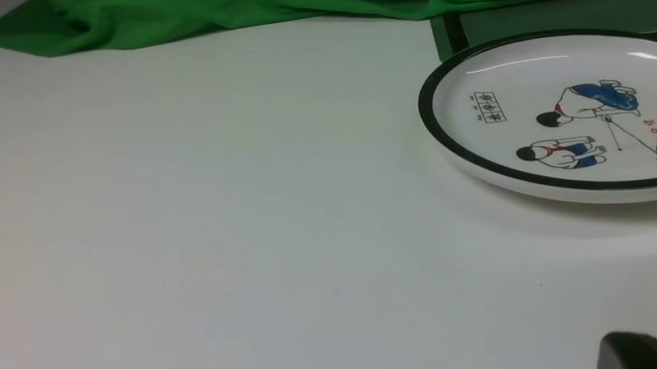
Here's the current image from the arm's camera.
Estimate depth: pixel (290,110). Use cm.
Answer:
49.6 cm
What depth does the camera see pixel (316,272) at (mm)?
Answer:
357 mm
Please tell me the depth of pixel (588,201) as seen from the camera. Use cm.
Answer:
35.3 cm
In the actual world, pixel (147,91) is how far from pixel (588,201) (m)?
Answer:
0.325 m
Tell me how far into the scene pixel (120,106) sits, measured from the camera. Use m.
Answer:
0.526 m
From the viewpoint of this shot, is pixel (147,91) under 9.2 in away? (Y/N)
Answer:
N
